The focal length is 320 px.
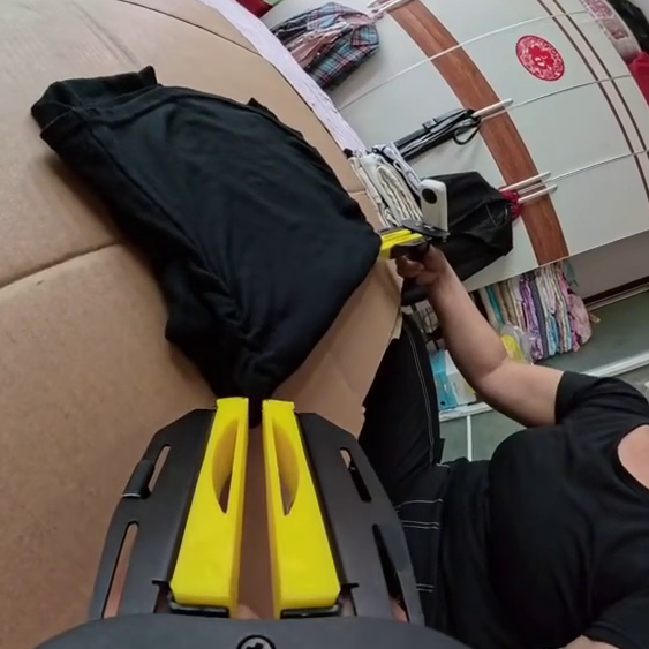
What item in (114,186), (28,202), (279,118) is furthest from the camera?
(279,118)

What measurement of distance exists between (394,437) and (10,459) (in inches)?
39.18

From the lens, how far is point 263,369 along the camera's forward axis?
0.34 m

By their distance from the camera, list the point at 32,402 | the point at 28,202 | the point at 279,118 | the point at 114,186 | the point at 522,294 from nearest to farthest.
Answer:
1. the point at 32,402
2. the point at 28,202
3. the point at 114,186
4. the point at 279,118
5. the point at 522,294

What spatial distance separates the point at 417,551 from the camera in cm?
65.0

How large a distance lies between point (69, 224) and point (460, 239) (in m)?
3.40

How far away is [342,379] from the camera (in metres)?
0.57

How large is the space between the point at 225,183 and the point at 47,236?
285mm

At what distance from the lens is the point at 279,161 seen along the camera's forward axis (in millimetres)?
647

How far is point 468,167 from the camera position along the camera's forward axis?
3123 millimetres

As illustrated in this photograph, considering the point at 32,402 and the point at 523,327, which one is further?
the point at 523,327

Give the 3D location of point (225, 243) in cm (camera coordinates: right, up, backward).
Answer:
(-11.3, 9.9, -37.3)

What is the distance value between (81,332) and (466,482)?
858mm

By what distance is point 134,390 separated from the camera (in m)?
0.23

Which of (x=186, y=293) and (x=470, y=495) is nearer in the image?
(x=186, y=293)

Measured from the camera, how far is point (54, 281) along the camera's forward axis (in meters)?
0.20

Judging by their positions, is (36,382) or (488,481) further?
(488,481)

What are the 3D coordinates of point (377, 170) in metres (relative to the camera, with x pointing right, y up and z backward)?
(0.280, 0.749, -1.533)

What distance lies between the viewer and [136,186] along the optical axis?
278 mm

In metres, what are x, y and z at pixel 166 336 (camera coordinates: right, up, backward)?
(-0.146, -0.006, -0.279)

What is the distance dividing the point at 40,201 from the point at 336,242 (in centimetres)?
53.9

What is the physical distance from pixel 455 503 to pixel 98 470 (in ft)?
2.57

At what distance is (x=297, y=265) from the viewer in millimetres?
503
